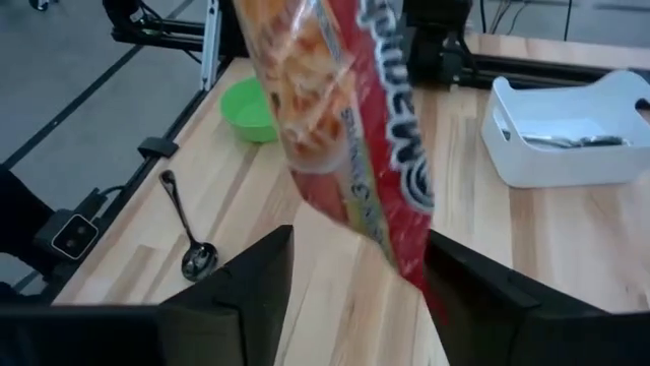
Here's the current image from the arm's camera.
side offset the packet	left: 1.1 cm
